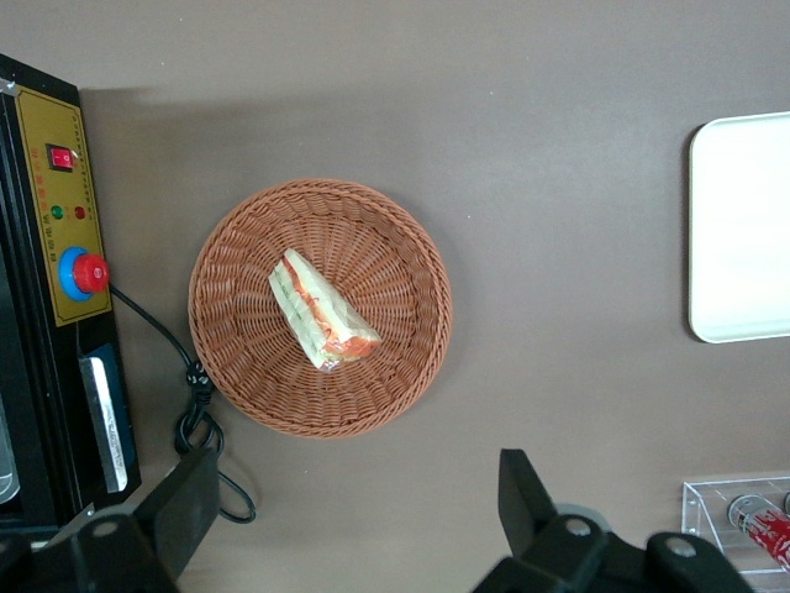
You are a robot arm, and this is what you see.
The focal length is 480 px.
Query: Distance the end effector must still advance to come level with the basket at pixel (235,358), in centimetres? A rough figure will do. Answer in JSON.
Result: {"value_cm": 39}
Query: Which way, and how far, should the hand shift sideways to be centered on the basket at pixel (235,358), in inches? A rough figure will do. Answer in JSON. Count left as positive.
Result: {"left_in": 7}
